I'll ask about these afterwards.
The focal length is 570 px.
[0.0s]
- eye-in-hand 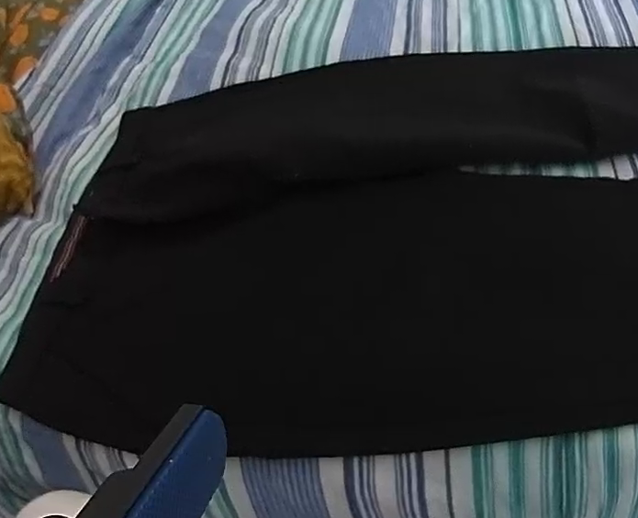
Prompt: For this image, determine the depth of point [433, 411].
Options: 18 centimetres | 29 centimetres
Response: 29 centimetres

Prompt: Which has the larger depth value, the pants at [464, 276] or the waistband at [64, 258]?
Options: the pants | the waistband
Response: the waistband

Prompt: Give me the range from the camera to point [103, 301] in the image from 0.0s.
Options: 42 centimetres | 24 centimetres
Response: 42 centimetres

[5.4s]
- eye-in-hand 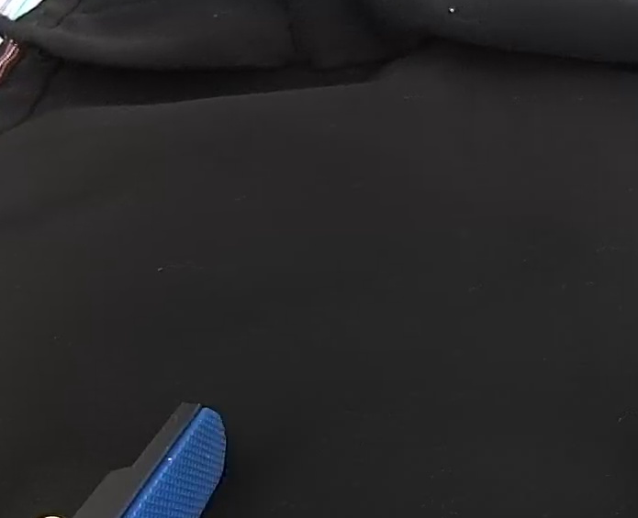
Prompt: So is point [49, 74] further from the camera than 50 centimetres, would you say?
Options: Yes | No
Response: No

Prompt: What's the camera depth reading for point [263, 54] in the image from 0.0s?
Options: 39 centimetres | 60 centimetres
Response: 60 centimetres

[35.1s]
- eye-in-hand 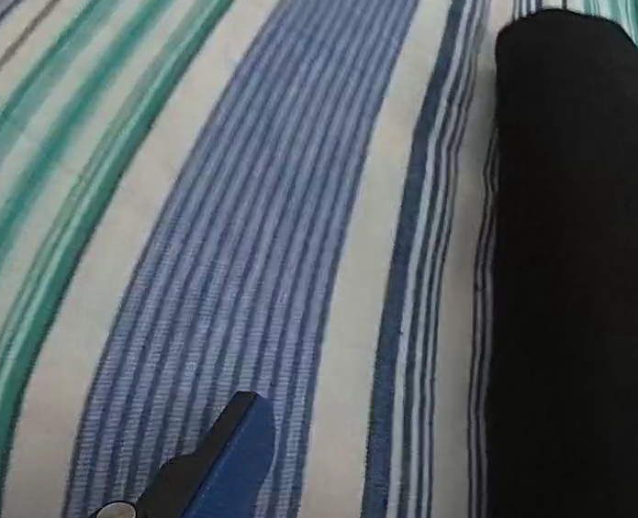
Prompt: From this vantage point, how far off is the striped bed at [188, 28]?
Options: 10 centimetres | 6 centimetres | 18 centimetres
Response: 18 centimetres

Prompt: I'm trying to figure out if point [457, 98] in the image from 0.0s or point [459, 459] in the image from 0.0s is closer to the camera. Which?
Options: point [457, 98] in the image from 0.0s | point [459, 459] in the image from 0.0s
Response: point [459, 459] in the image from 0.0s

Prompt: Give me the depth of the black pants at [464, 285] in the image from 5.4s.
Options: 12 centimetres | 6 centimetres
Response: 12 centimetres

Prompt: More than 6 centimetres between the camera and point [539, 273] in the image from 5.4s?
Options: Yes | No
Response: Yes

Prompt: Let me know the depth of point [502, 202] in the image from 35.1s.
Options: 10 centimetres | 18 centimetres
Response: 18 centimetres

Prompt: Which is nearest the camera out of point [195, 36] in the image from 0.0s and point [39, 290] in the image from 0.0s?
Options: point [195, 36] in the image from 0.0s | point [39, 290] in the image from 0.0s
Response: point [39, 290] in the image from 0.0s

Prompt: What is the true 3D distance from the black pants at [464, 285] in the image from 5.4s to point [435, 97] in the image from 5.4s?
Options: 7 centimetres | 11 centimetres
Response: 7 centimetres

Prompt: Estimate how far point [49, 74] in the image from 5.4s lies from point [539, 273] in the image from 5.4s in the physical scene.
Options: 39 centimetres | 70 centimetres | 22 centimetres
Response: 22 centimetres

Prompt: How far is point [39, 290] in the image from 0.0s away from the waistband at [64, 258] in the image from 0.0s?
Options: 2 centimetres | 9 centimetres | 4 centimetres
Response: 4 centimetres

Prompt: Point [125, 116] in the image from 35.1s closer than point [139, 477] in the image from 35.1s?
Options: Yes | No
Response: No

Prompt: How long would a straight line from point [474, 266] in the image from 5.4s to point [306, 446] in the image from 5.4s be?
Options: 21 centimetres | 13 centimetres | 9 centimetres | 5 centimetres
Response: 5 centimetres

